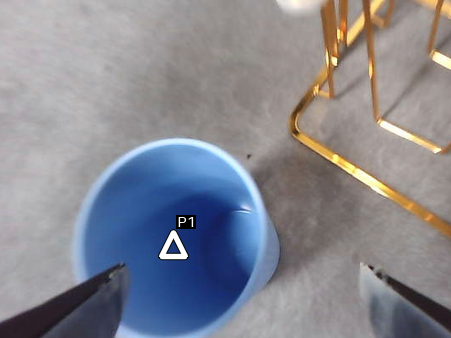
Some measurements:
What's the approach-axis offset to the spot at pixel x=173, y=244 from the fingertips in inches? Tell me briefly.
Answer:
About 3.2 inches.
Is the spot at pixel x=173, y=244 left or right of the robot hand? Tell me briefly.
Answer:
Left, as far as I can tell.
